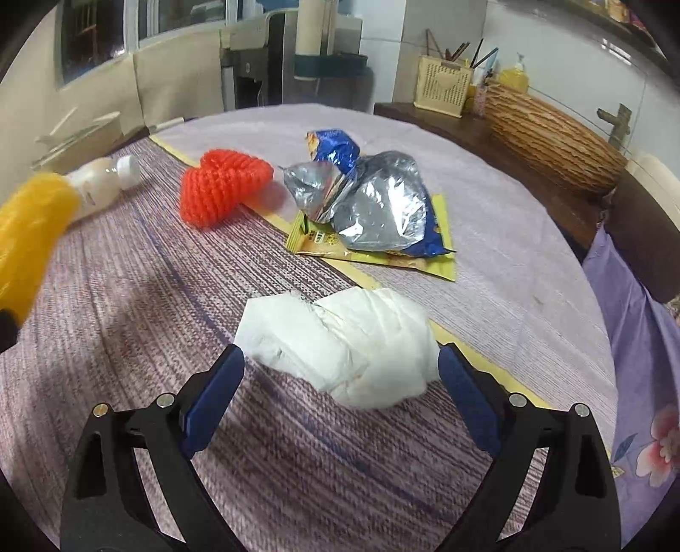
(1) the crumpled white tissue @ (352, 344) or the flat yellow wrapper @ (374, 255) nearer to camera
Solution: The crumpled white tissue
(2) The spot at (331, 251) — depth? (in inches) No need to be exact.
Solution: 7 in
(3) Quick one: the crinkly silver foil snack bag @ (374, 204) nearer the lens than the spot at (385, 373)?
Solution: No
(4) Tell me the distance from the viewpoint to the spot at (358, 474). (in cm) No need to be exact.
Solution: 10 cm
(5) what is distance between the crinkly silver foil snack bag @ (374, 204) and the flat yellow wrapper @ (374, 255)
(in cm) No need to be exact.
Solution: 4 cm
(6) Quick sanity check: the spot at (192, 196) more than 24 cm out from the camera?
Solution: No
